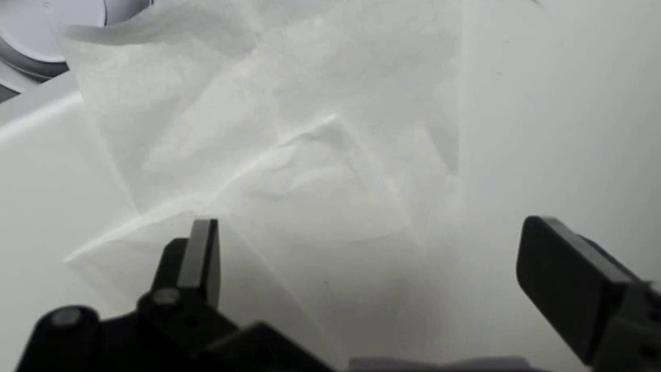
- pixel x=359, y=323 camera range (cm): 33.4
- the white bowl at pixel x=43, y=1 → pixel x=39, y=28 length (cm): 1.7
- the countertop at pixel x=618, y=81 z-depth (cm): 28.3
